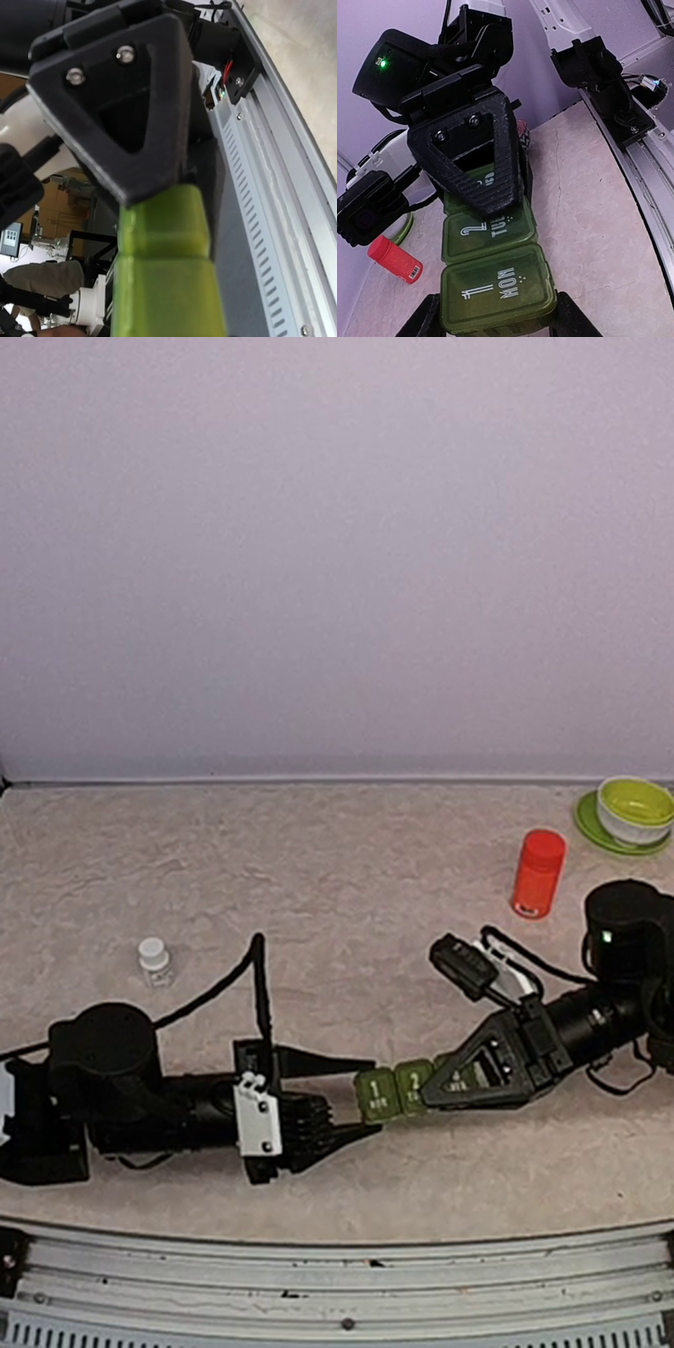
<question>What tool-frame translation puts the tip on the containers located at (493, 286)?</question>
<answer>1 millimeter to the left, then 16 millimeters up, then 4 millimeters back</answer>
